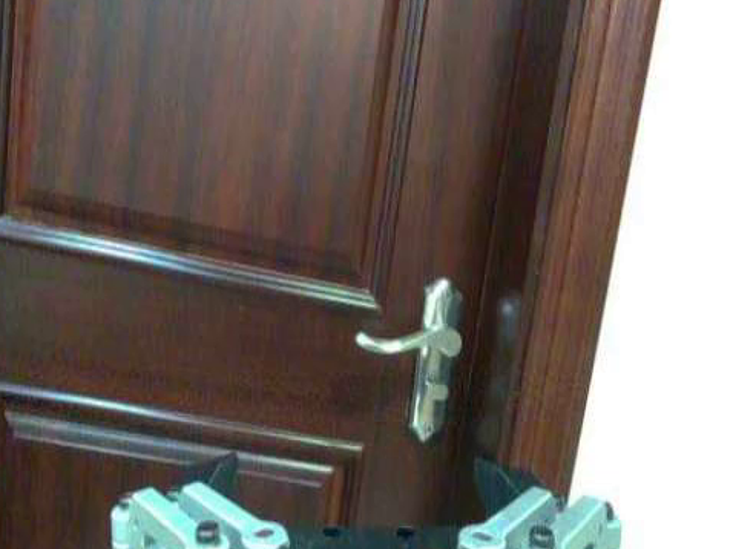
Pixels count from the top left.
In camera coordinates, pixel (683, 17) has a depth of 48.6 centimetres.
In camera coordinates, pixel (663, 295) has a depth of 50.1 centimetres.
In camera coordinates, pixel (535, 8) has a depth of 52.5 centimetres.
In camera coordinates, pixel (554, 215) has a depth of 46.6 centimetres.
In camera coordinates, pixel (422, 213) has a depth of 54.8 centimetres.
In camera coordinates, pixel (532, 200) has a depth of 48.2 centimetres.
